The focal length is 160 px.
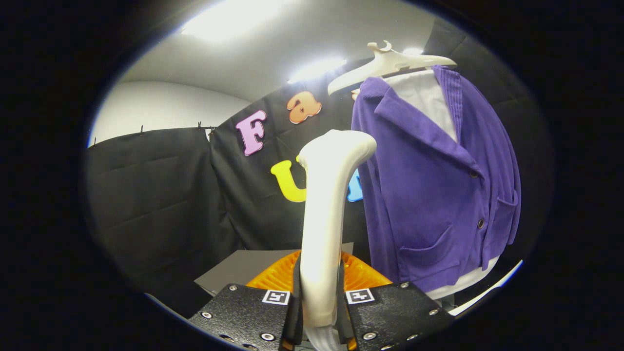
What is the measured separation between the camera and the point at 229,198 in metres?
1.028

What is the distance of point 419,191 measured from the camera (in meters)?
0.234

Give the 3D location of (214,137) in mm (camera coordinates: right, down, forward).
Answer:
(-834, -420, 1073)

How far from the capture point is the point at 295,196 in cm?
92.0

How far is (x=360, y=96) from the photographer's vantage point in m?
0.288

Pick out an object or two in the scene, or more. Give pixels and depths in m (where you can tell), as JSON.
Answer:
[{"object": "upright white plastic garment steamer", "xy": [327, 214], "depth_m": 0.121}, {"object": "white shirt", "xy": [426, 100], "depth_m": 0.209}, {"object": "purple buttoned cardigan", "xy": [429, 195], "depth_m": 0.225}, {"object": "white hanger", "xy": [385, 66]}, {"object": "grey board", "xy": [234, 270], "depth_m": 0.447}]

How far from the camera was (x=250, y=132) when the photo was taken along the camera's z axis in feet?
3.268

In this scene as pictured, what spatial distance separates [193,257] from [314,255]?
3.531 feet

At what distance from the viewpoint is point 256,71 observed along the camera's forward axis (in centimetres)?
144.1

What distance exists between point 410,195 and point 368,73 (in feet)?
0.995

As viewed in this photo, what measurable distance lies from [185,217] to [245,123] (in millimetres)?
859

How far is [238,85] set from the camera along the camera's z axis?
1.563 metres

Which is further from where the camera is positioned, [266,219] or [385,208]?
[266,219]

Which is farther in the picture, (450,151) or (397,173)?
(397,173)

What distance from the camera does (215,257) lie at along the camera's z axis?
809mm

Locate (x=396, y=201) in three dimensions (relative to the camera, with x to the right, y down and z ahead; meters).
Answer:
(0.144, 0.041, 0.262)

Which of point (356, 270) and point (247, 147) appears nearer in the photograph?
point (356, 270)

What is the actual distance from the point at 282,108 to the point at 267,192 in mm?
633
